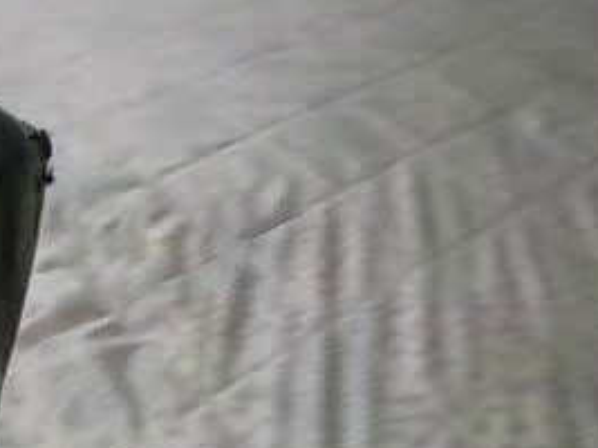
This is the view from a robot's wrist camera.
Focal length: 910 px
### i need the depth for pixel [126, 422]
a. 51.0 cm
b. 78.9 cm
a. 51.0 cm

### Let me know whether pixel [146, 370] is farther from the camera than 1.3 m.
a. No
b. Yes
a. No

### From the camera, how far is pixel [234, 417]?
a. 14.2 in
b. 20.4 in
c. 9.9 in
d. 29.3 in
b. 20.4 in

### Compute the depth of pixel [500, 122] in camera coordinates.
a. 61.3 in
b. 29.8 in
b. 29.8 in

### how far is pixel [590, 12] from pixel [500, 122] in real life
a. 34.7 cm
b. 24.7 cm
b. 24.7 cm

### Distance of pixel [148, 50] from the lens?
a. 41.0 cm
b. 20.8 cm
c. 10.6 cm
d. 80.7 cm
d. 80.7 cm

